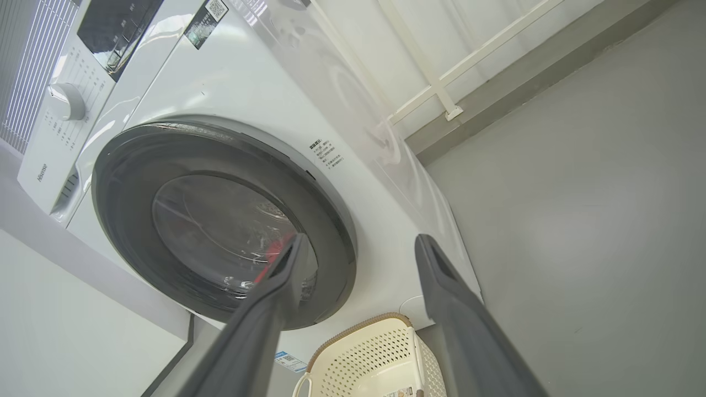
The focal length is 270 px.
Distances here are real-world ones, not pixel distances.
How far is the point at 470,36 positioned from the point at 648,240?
87.5 centimetres

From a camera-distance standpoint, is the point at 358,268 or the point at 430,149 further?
the point at 430,149

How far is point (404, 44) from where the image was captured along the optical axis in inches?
39.41

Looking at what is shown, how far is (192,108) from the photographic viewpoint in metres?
0.37

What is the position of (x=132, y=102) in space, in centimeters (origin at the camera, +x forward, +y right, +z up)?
(37.8, -31.4, 13.3)

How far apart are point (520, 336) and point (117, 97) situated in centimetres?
75.5

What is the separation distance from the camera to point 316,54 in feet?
1.59

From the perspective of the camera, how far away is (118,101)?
0.38 m

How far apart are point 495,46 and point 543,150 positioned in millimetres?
464

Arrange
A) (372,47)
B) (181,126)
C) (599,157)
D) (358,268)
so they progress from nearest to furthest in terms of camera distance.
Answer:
(181,126)
(358,268)
(599,157)
(372,47)

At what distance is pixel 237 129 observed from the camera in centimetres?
36.4

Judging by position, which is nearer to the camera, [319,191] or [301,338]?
[319,191]

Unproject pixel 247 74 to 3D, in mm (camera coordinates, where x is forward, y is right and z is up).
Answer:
(341, -131, 153)

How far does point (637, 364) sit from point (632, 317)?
0.07 metres

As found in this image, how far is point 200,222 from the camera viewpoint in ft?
1.83

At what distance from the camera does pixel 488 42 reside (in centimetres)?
96.1

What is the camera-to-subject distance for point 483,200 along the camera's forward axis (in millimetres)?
767

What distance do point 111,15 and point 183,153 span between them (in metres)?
0.19

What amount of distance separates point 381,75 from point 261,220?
0.78 meters

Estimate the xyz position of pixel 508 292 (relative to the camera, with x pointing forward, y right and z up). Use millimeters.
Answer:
(536, 320, -197)

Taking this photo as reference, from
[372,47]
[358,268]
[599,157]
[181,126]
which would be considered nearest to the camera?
[181,126]

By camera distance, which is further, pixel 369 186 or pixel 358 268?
pixel 358 268

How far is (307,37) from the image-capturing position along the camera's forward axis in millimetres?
498
